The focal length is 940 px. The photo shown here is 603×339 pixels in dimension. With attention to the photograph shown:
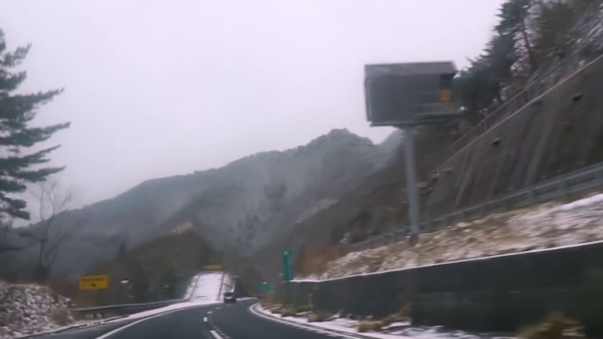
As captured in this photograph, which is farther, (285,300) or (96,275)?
(96,275)

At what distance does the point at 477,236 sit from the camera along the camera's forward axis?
3136 cm

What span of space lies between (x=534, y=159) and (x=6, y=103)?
25.5m

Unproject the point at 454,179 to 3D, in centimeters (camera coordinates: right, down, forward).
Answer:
(1083, 74, 6606)

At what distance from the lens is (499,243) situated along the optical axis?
87.9 ft

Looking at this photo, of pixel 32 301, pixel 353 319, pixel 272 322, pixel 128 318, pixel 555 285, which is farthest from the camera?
pixel 128 318

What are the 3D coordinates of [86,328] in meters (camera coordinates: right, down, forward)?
(-9.21, 6.82, 41.53)

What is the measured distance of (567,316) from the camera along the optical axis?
14.8 m

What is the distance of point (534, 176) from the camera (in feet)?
152

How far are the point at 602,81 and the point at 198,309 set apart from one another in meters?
36.2

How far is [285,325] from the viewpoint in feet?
109

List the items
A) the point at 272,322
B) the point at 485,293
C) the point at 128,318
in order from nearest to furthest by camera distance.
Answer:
the point at 485,293, the point at 272,322, the point at 128,318

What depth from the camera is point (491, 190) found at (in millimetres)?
53575

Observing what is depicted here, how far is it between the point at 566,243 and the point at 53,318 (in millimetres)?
32636

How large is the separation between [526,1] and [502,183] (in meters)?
28.0

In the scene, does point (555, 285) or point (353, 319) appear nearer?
point (555, 285)

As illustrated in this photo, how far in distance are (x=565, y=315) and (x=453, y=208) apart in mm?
46524

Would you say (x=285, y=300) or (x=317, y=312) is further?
(x=285, y=300)

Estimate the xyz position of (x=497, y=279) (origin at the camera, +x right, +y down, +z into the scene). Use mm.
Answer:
(3684, 2063, 17579)

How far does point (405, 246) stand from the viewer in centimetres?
4108

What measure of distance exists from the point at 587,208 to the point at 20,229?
32.1 meters

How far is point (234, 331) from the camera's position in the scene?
1182 inches

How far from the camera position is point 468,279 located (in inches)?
755
